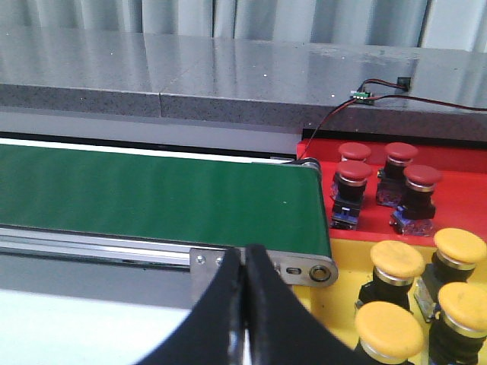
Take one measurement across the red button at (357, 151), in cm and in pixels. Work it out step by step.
True span ≈ 3.6 cm
Edge pixels: (338, 151), (370, 151)
Span in the image = 370 - 338 = 32 px
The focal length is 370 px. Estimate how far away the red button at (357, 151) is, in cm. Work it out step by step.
Depth = focal length * true span / span in the image = 370 * 3.6 / 32 = 41.6 cm
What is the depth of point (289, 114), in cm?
55.0
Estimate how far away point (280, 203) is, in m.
0.350
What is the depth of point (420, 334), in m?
0.216
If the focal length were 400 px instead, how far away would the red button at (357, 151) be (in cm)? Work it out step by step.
Depth = focal length * true span / span in the image = 400 * 3.6 / 32 = 45.0 cm
